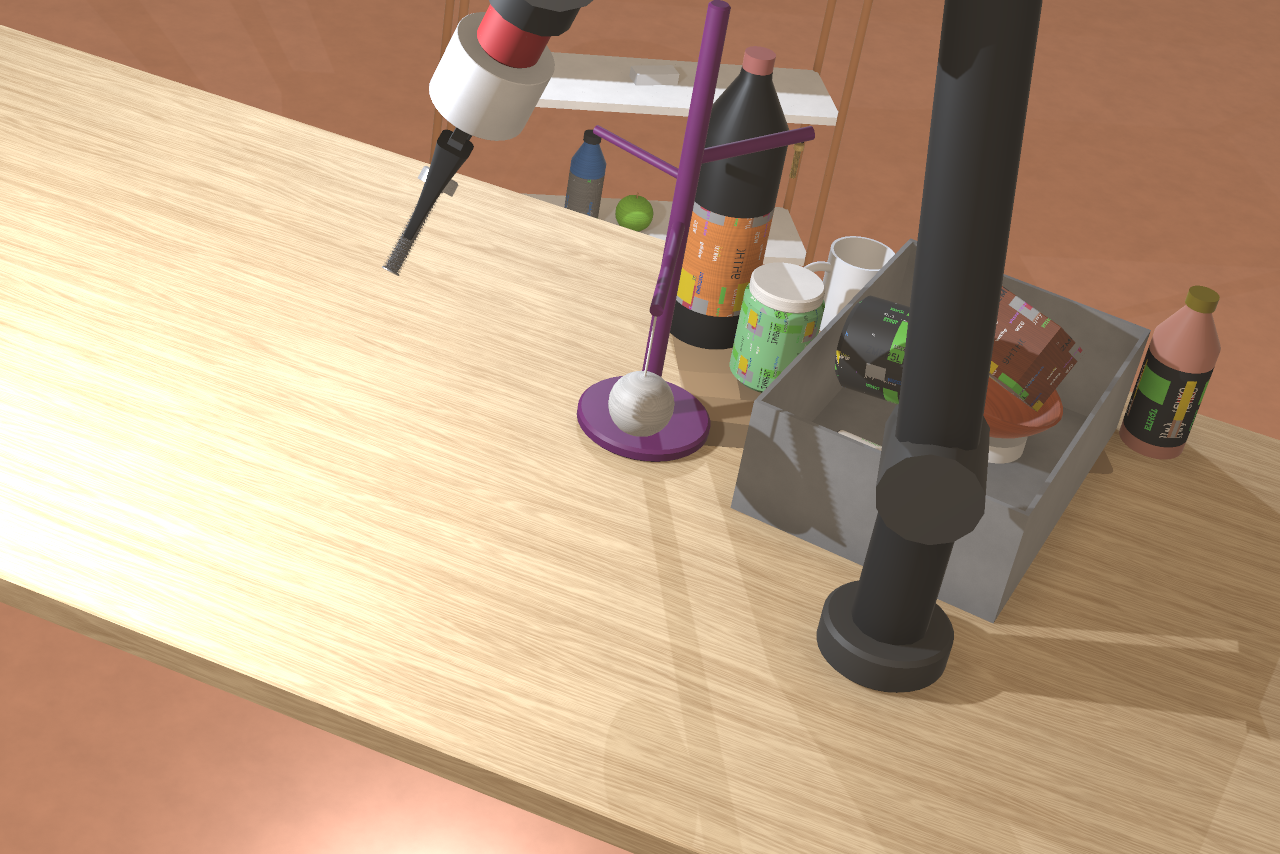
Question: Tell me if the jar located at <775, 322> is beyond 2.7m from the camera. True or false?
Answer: false

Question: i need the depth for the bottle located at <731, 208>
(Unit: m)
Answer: 1.96m

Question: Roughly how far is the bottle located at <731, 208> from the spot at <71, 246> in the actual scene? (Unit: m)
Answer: 0.67m

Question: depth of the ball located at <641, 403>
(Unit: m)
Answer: 1.69m

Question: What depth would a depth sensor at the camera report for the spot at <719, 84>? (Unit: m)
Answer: 3.34m

